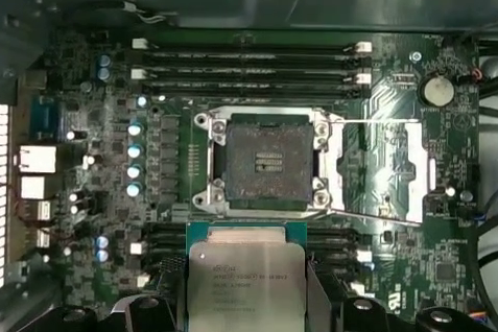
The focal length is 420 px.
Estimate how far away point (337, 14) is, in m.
0.249
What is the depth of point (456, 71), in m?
0.282
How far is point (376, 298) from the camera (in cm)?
28.0
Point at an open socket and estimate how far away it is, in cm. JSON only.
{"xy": [267, 160], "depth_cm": 28.2}
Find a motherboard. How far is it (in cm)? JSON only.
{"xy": [110, 200], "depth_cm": 28.8}
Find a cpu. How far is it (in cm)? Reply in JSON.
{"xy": [244, 294], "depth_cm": 15.0}
